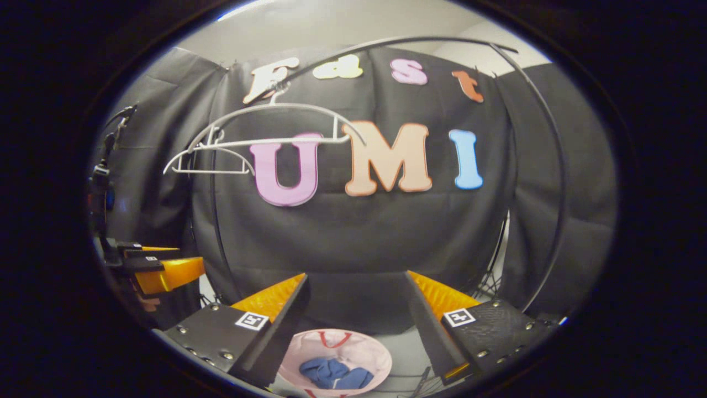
Operator: what is distance of pixel (467, 260) to the camera
(Unit: inches) Number only.
Robot: 28.9
Operator: Say the depth of pixel (422, 204). (Unit: inches) Number only.
Robot: 26.1
Operator: what is distance of pixel (401, 144) to the camera
(Unit: inches) Number only.
Robot: 24.6
Operator: Looking at this photo, what's the depth of pixel (468, 142) in inches? Number only.
Robot: 25.2
Operator: What depth would a depth sensor at the camera report for pixel (235, 200) in inches? Number only.
Robot: 23.6
Operator: Can you tell how far pixel (267, 228) is from the camera in inches? Number only.
Robot: 24.9
